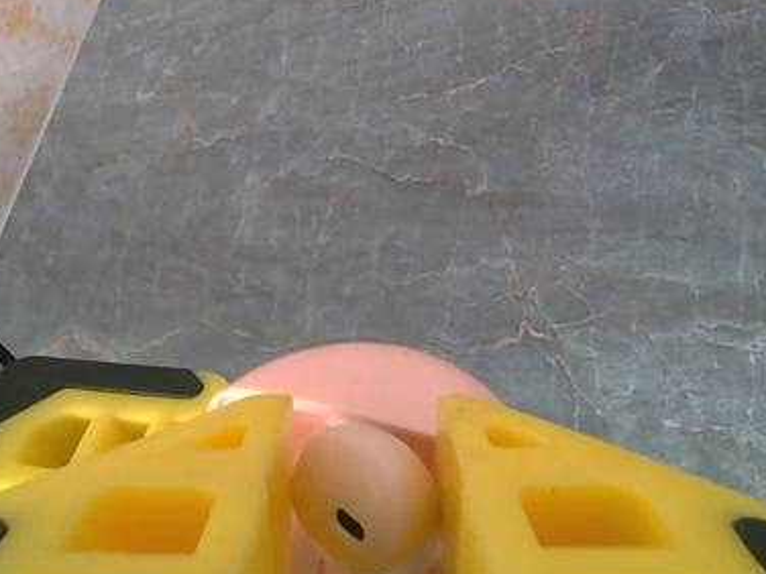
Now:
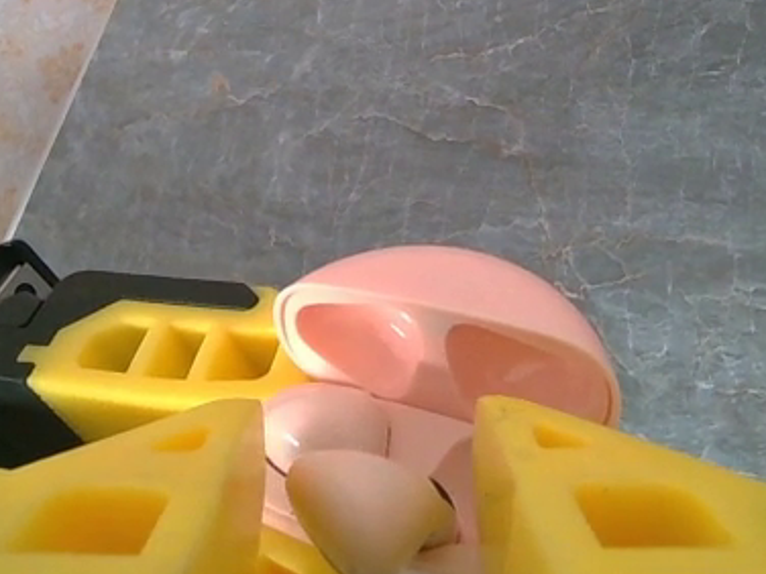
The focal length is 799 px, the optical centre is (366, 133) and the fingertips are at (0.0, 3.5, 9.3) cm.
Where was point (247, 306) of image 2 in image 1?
[192, 394]
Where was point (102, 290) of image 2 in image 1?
[46, 378]
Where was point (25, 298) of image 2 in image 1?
out of view
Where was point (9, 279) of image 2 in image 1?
out of view
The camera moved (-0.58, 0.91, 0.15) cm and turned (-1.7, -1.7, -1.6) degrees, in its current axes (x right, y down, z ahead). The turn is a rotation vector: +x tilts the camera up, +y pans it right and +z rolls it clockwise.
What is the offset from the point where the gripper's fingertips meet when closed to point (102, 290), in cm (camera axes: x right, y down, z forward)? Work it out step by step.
In image 1: (46, 378)
Lens distortion: small
With the camera's turn undone = (46, 378) rotated by (1.7, 1.7, 1.6) degrees = (70, 341)
Shift in y = 341 - 290 = 51 px
Pixels from centre = 341 - 133 = 208 px
Depth = (focal length × move down - pixels from centre × move ahead) / shift = (799 × 0.91 - 208 × 0.15) / 51 = (727.09 - 31.2) / 51 = 695.89 / 51 = 13.6 cm
Right of the camera = (x - centre x) × depth / focal length = (102 - 366) × 13.6 / 799 = -4.5 cm
Down from the camera = (y - centre y) × depth / focal length = (290 - 133) × 13.6 / 799 = 2.7 cm
Offset = (right, down, depth) - fingertips = (-4.5, 2.7, 13.6) - (0.0, 3.5, 9.3) = (-4.5, -0.8, 4.3) cm
Between the fingers? no
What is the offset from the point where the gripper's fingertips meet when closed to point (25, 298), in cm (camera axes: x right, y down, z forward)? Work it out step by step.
In image 1: out of view, so can't triangulate
Depth by eye ≈ 14.4 cm
Right of the camera = (x - centre x) × depth / focal length = (25 - 366) × 14.4 / 799 = -6.1 cm
Down from the camera = (y - centre y) × depth / focal length = (298 - 133) × 14.4 / 799 = 3.0 cm
Offset = (right, down, depth) - fingertips = (-6.1, 3.0, 14.4) - (0.0, 3.5, 9.3) = (-6.1, -0.5, 5.1) cm
Between the fingers? no
